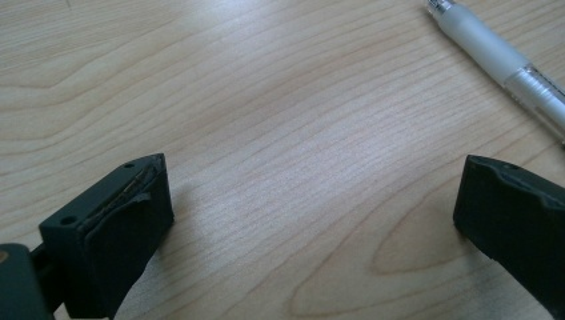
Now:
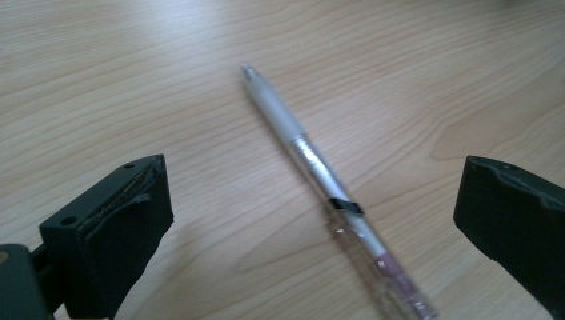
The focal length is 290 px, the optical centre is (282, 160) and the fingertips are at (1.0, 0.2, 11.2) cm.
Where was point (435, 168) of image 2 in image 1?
out of view
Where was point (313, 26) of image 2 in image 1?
out of view
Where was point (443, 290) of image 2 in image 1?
out of view
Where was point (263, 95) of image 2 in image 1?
[463, 25]
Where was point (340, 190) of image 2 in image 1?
out of view
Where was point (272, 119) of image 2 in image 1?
[476, 52]
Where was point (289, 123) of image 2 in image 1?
[505, 52]
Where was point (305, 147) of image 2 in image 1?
[533, 79]
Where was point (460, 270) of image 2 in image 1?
out of view
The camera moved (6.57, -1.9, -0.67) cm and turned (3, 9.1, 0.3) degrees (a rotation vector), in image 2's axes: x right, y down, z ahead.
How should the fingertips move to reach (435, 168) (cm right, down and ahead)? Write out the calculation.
In image 1: out of view, so can't triangulate
Depth by eye ~ 14.4 cm
Right of the camera = (x - centre x) * depth / focal length = (435 - 282) * 14.4 / 290 = 7.6 cm
Down from the camera = (y - centre y) * depth / focal length = (168 - 160) * 14.4 / 290 = 0.4 cm
Offset = (right, down, depth) - fingertips = (7.6, 0.4, 14.4) - (1.0, 0.2, 11.2) = (6.6, 0.2, 3.2) cm
Would closing now pinch that exact spot? no
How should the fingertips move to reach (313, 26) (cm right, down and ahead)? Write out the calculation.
In image 1: out of view, so can't triangulate
Depth by eye ~ 18.1 cm
Right of the camera = (x - centre x) * depth / focal length = (313 - 282) * 18.1 / 290 = 1.9 cm
Down from the camera = (y - centre y) * depth / focal length = (26 - 160) * 18.1 / 290 = -8.4 cm
Offset = (right, down, depth) - fingertips = (1.9, -8.4, 18.1) - (1.0, 0.2, 11.2) = (0.9, -8.6, 6.9) cm
Would closing now pinch that exact spot? no
